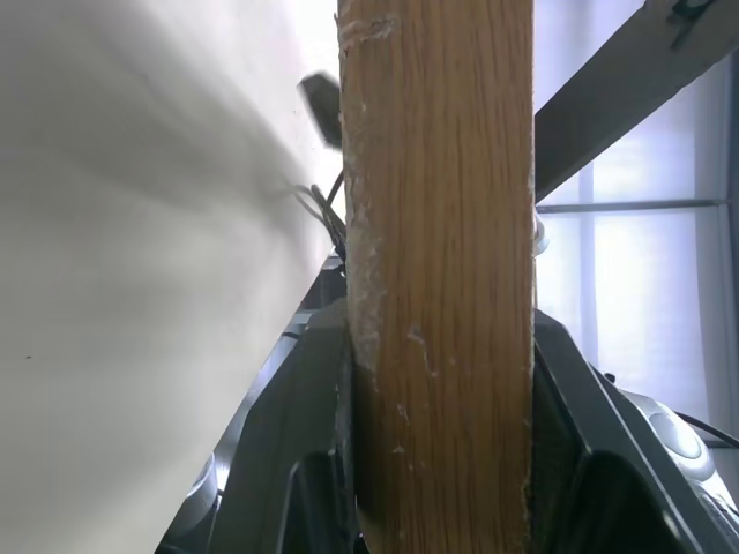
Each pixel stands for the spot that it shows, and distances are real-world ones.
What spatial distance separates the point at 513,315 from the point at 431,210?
0.71 inches

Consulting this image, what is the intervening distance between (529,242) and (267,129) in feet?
0.844

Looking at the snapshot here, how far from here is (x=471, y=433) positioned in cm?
6.3

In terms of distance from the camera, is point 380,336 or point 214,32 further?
point 214,32

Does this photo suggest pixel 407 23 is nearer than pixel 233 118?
Yes

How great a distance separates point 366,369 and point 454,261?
0.020 m

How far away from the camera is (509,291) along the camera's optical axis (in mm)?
62

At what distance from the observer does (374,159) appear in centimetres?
6.3

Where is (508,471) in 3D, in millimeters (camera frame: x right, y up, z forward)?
(20, -27, 64)

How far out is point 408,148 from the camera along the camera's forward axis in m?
0.062

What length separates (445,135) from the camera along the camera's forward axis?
0.062 meters

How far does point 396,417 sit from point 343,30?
0.056 m

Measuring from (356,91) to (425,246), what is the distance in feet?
0.079

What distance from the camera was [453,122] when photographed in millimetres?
62

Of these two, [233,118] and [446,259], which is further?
[233,118]

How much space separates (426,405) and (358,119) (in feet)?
0.135

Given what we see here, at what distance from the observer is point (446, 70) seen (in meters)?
0.061

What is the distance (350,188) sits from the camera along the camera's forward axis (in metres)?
0.067

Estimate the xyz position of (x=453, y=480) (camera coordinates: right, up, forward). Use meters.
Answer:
(0.012, -0.029, 0.064)

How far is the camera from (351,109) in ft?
0.215

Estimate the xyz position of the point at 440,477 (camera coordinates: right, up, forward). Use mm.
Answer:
(10, -28, 65)
